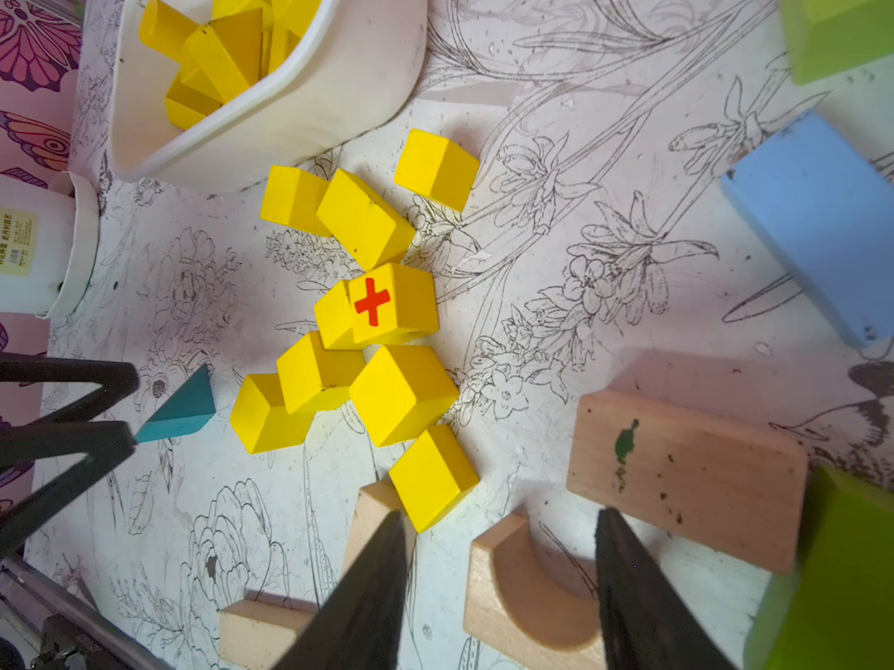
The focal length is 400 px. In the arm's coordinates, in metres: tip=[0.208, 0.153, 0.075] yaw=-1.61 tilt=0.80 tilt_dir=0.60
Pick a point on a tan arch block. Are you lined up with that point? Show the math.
Tan arch block: pixel (531, 592)
Going straight down, the gripper lands at: (566, 492)
Offset right in the picture ≈ -0.020 m
Offset up in the picture ≈ -0.039 m
Picture right, in the arm's axes = (cos(yaw), sin(yaw)) = (cos(-1.61), sin(-1.61)) = (-0.039, -0.999)
Picture up, in the arm's axes = (-sin(yaw), cos(yaw)) = (0.999, -0.039)
Move = offset right * picture right + offset up * picture up = -0.020 * (-0.039, -0.999) + (-0.039) * (0.999, -0.039) = (-0.038, 0.022) m
Goal = tip + move = (0.208, 0.153) + (-0.038, 0.022) = (0.170, 0.175) m
Length of the move = sqrt((-0.038)^2 + 0.022^2) = 0.044 m
Lined up (within 0.02 m)? 0.044 >= 0.02, so no
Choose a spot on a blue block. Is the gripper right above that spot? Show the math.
Blue block: pixel (846, 228)
Going straight down, the gripper lands at: (566, 492)
Offset right in the picture ≈ 0.078 m
Offset up in the picture ≈ 0.073 m
Picture right, in the arm's axes = (cos(yaw), sin(yaw)) = (cos(-1.61), sin(-1.61)) = (-0.039, -0.999)
Picture up, in the arm's axes = (-sin(yaw), cos(yaw)) = (0.999, -0.039)
Move = offset right * picture right + offset up * picture up = 0.078 * (-0.039, -0.999) + 0.073 * (0.999, -0.039) = (0.070, -0.081) m
Goal = tip + move = (0.208, 0.153) + (0.070, -0.081) = (0.278, 0.072) m
Length of the move = sqrt(0.070^2 + (-0.081)^2) = 0.107 m
Lined up (within 0.02 m)? 0.107 >= 0.02, so no
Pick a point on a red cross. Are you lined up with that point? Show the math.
Red cross: pixel (369, 303)
Going straight down, the gripper lands at: (566, 492)
Offset right in the picture ≈ -0.093 m
Offset up in the picture ≈ 0.063 m
Picture right, in the arm's axes = (cos(yaw), sin(yaw)) = (cos(-1.61), sin(-1.61)) = (-0.039, -0.999)
Picture up, in the arm's axes = (-sin(yaw), cos(yaw)) = (0.999, -0.039)
Move = offset right * picture right + offset up * picture up = -0.093 * (-0.039, -0.999) + 0.063 * (0.999, -0.039) = (0.067, 0.090) m
Goal = tip + move = (0.208, 0.153) + (0.067, 0.090) = (0.275, 0.243) m
Length of the move = sqrt(0.067^2 + 0.090^2) = 0.112 m
Lined up (within 0.02 m)? 0.112 >= 0.02, so no
